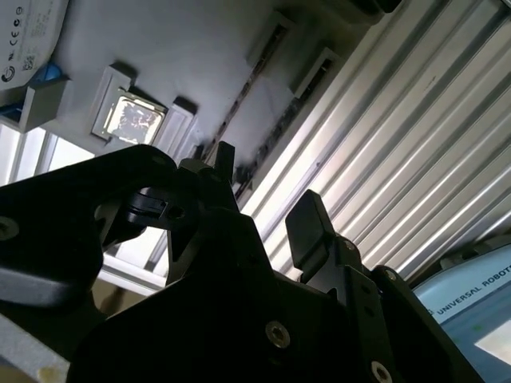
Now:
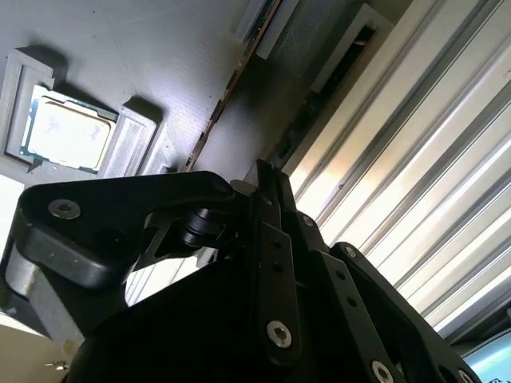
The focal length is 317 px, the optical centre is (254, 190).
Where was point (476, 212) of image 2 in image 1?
[413, 185]
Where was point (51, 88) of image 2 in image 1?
[127, 90]
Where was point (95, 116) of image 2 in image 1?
[152, 109]
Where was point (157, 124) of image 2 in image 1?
[193, 116]
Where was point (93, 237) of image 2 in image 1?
on the gripper
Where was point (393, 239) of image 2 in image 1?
[354, 204]
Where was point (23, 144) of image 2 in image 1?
[104, 127]
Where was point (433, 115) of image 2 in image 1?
[378, 115]
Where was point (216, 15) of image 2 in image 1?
[236, 47]
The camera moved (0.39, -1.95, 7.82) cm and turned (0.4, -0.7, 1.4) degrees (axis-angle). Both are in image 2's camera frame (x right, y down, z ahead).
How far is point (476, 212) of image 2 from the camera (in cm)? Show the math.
Match in image 1: (413, 185)
Lens distortion: small
With the camera's turn undone = (413, 185) rotated by (-0.4, 0.7, -1.4) degrees = (418, 183)
Parallax in x = 418 - 476 = -58 px
Pixels from centre = 418 - 254 = 164 px
Depth = (focal length × move right - pixels from centre × move ahead) / parallax = (317 × 0.39 - 164 × 7.82) / (-58) = (123.63 - 1282.48) / (-58) = -1158.85 / (-58) = 20.0 cm
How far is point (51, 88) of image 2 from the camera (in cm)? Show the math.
Match in image 1: (127, 90)
Lens distortion: small
With the camera's turn undone = (127, 90) rotated by (-0.4, 0.7, -1.4) degrees = (129, 96)
Parallax in x = 129 - 51 = 78 px
Pixels from centre = 129 - 254 = -125 px
Depth = (focal length × move right - pixels from centre × move ahead) / parallax = (317 × 0.39 - (-125) × 7.82) / 78 = (123.63 - (-977.5)) / 78 = 1101.13 / 78 = 14.1 cm
